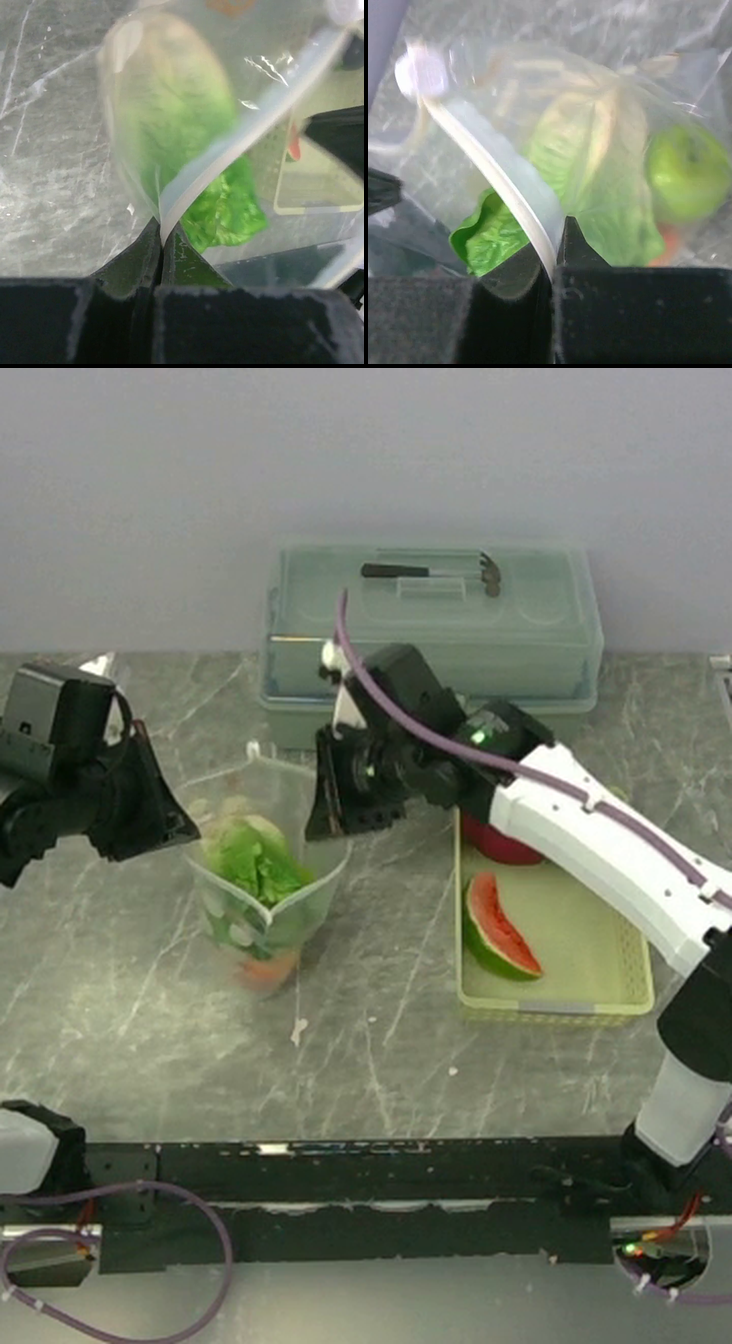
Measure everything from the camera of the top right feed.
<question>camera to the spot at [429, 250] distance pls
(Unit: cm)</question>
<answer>Measured from the camera, the spot at [429, 250] is 54 cm away.</answer>
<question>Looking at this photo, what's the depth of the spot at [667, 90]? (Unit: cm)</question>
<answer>From where the picture was taken, the spot at [667, 90] is about 38 cm away.</answer>
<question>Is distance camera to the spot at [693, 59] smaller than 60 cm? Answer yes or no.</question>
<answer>Yes</answer>
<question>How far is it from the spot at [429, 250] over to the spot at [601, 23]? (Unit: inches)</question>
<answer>A string stretched from the spot at [429, 250] to the spot at [601, 23] would measure 17 in.</answer>
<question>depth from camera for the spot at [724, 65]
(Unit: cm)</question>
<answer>The distance between the lens and the spot at [724, 65] is 35 cm.</answer>
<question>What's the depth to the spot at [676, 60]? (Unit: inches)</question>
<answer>In camera coordinates, the spot at [676, 60] has a depth of 15 in.</answer>
